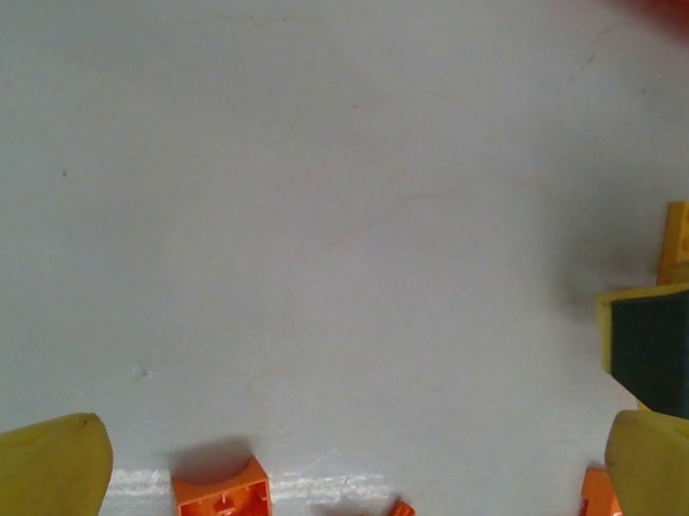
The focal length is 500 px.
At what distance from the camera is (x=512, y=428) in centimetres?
24.7

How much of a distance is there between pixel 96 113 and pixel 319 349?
11.8cm

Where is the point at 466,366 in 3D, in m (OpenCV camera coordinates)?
(0.057, 0.051, 0.233)

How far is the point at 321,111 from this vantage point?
0.648 feet

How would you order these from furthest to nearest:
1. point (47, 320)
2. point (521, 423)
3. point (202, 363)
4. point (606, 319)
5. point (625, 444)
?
point (521, 423)
point (606, 319)
point (202, 363)
point (47, 320)
point (625, 444)

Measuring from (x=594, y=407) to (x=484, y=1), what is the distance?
8.60 inches

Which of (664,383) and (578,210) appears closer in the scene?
(664,383)

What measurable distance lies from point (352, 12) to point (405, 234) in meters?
0.095

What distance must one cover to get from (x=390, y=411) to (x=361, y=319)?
0.144 feet

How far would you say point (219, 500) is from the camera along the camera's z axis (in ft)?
0.568

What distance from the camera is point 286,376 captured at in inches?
7.74

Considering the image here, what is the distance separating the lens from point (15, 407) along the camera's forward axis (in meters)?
0.159

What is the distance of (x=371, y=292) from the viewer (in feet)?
0.691

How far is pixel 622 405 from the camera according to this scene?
0.280 meters

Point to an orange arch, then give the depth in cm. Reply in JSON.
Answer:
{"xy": [218, 506], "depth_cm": 17.2}

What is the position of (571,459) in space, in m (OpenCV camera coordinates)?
(0.122, 0.108, 0.265)

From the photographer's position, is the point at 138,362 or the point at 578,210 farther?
the point at 578,210

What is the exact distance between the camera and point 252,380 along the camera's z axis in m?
0.191
